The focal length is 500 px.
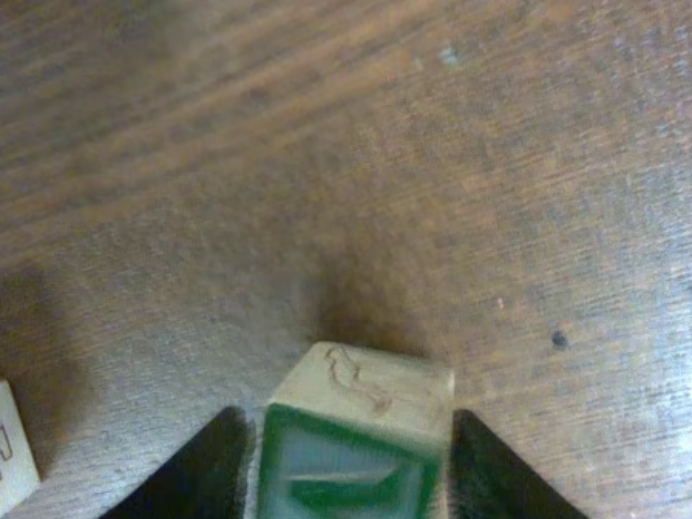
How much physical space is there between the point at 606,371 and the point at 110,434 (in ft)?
0.388

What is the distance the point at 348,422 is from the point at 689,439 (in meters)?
0.070

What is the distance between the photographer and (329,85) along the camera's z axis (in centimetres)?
10.3

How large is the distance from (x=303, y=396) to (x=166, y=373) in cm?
5.1

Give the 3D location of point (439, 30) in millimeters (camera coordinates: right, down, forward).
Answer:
(18, -45, 97)

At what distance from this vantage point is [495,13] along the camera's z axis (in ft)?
0.309

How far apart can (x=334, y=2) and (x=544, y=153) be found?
5.2 cm

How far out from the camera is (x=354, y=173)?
105mm

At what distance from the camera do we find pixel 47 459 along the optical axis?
0.135m

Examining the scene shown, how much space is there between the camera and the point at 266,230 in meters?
0.111

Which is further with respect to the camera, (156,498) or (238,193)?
(238,193)

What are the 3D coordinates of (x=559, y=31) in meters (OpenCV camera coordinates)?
(0.040, -0.043, 0.092)

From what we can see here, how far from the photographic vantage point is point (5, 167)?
0.123m

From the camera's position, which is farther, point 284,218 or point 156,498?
point 284,218

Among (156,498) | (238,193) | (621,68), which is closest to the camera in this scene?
(156,498)

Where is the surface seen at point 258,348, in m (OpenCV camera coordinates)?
(-0.020, 0.020, 0.116)

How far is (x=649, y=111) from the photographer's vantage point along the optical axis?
0.299 feet

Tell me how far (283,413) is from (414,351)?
0.118ft

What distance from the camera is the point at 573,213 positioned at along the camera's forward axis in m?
0.097

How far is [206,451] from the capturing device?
0.243ft

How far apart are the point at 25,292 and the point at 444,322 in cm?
10.6

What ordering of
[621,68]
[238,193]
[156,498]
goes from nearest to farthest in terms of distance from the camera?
[156,498]
[621,68]
[238,193]
